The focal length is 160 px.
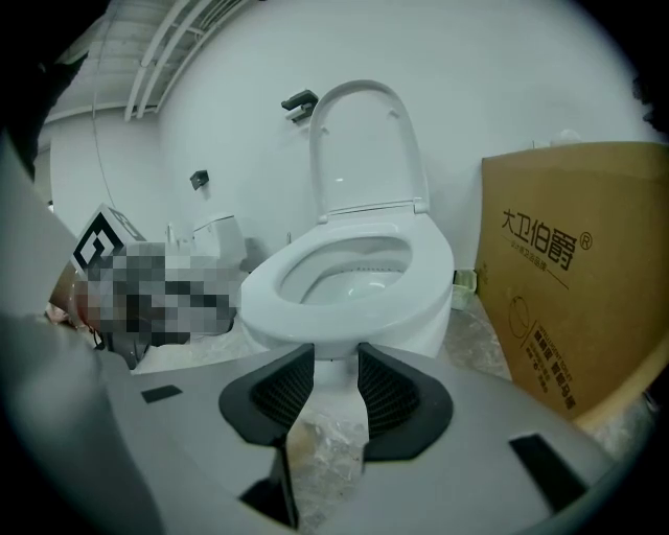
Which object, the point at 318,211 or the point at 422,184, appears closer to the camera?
the point at 422,184

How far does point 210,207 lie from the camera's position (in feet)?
3.93

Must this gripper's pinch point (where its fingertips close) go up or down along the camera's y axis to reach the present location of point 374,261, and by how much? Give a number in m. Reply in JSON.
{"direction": "up", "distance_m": 0.070}

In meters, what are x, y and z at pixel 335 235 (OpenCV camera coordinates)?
(0.002, -0.089, 0.435)

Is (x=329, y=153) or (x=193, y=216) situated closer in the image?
(x=329, y=153)

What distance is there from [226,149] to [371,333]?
145.4cm

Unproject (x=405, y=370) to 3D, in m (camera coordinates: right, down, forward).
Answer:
(0.033, 0.048, 0.062)

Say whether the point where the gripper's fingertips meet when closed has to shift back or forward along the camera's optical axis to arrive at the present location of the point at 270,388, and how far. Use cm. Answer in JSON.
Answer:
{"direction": "back", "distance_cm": 4.7}

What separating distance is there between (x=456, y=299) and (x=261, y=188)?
4.241 ft

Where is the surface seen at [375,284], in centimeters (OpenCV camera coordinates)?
(13.1, 5.5, 48.7)

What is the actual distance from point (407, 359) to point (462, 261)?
0.91m

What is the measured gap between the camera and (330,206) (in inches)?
22.49

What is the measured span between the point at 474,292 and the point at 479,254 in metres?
0.19

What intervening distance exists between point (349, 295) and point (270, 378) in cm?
45.5

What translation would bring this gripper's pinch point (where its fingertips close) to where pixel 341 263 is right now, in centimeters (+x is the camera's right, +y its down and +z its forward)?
(2.8, -6.4, 38.0)

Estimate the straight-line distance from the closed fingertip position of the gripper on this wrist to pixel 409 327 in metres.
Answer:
0.07

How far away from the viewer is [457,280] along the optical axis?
2.288 feet

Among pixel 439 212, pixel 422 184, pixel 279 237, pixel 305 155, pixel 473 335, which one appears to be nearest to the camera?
pixel 422 184

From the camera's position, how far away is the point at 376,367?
76mm

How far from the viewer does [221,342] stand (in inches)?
29.45

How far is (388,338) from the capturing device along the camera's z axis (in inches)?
4.46

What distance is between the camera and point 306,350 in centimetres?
9.0

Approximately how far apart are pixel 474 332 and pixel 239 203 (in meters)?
1.60

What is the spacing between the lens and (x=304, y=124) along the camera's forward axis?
662mm

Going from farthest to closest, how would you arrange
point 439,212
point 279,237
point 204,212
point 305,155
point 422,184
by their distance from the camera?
point 204,212
point 279,237
point 305,155
point 439,212
point 422,184

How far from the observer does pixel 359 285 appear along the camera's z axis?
1.667 feet

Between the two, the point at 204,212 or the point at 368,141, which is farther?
the point at 204,212
